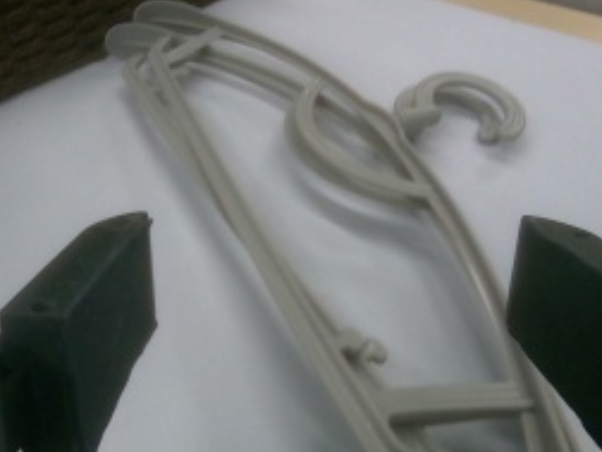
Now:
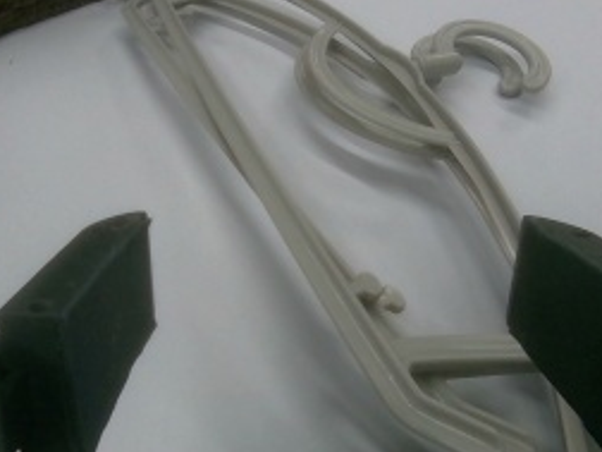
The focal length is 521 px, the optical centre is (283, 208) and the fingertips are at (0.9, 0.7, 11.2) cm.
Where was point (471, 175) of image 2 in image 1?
[449, 227]
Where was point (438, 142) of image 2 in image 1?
[418, 195]
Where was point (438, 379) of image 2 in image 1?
[419, 427]
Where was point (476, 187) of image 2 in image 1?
[454, 239]
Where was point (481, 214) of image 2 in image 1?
[459, 262]
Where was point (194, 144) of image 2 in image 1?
[191, 199]
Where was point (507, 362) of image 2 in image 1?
[487, 409]
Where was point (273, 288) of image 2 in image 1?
[266, 339]
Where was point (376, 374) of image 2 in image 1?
[357, 426]
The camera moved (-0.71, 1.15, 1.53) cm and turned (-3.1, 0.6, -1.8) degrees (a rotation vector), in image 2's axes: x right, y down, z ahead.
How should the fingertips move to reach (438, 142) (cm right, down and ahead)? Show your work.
Match in image 1: (418, 195)
Lens distortion: small
Corrected for the turn = (418, 195) rotated by (3.1, -0.6, 1.8) degrees = (413, 171)
Shift in y = 171 - 142 = 29 px
Pixels from centre = 171 - 208 = -37 px
Depth = (focal length * move down - pixels from centre * move ahead) / shift = (521 * 1.15 - (-37) * 1.53) / 29 = (599.15 - (-56.61)) / 29 = 655.76 / 29 = 22.6 cm
Right of the camera = (x - centre x) * depth / focal length = (438 - 283) * 22.6 / 521 = 6.7 cm
Down from the camera = (y - centre y) * depth / focal length = (142 - 208) * 22.6 / 521 = -2.9 cm
From the fingertips = (right, down, depth) - fingertips = (6.7, -2.9, 22.6) - (0.9, 0.7, 11.2) = (5.8, -3.6, 11.4) cm
Between the fingers? no
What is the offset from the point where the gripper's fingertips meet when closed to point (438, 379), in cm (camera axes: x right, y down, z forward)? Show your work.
Match in image 1: (419, 427)
Lens distortion: small
Corrected for the turn = (419, 427) rotated by (3.1, -0.6, 1.8) degrees = (404, 398)
Shift in x = 404 - 438 = -34 px
Pixels from centre = 404 - 283 = 121 px
Depth = (focal length * move right - pixels from centre * move ahead) / shift = (521 * (-0.71) - 121 * 1.53) / (-34) = (-369.91 - 185.13) / (-34) = -555.04 / (-34) = 16.3 cm
Right of the camera = (x - centre x) * depth / focal length = (438 - 283) * 16.3 / 521 = 4.8 cm
Down from the camera = (y - centre y) * depth / focal length = (379 - 208) * 16.3 / 521 = 5.3 cm
From the fingertips = (right, down, depth) - fingertips = (4.8, 5.3, 16.3) - (0.9, 0.7, 11.2) = (3.9, 4.6, 5.1) cm
Between the fingers? no
